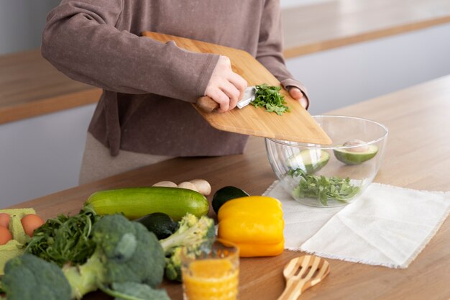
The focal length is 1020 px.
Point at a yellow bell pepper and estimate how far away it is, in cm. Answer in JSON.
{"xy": [253, 225], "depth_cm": 150.2}
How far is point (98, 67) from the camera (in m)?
1.677
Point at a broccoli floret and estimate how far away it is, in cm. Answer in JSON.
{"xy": [118, 257], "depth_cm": 132.8}
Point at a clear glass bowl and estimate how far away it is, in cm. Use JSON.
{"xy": [330, 161], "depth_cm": 164.1}
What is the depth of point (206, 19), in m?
1.914
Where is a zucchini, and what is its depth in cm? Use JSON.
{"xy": [149, 202], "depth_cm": 160.7}
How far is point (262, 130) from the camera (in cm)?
161.6
